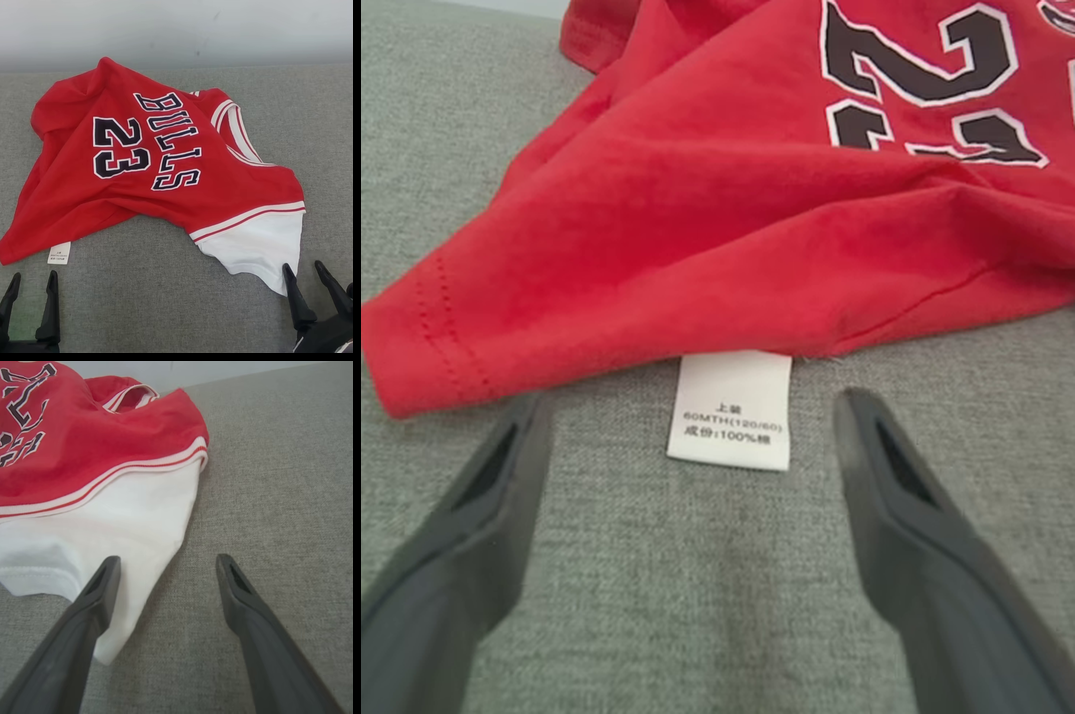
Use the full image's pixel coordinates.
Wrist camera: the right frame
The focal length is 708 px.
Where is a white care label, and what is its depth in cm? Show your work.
Position in the image: (736, 410)
Edges: (677, 402), (787, 414)
Size in pixels = sqrt((787 - 677)**2 + (414 - 402)**2) = 111 px
Physical size ~ 2.4 cm
Depth = focal length * physical size / size in pixels = 708 * 2.4 / 111 = 15.3 cm
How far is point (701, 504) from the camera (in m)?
0.137
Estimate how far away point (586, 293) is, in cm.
15.2
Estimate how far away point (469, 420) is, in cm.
14.2
